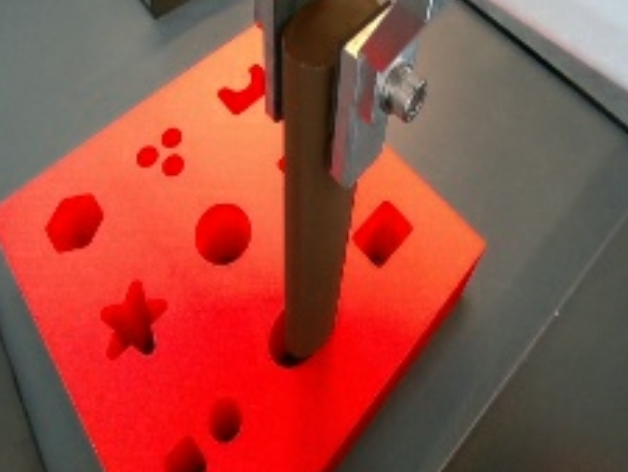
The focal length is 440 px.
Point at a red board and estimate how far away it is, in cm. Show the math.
Pixel: (146, 261)
Endpoints: (70, 155), (352, 438)
Size in pixels = √((352 − 70)² + (438 − 155)²) = 400 px
Physical size ≈ 23.3 cm
Distance = focal length × physical size ÷ size in pixels = 440 × 23.3 ÷ 400 = 25.6 cm
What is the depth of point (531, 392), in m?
0.25
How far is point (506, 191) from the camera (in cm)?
36.0
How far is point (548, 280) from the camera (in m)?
0.32
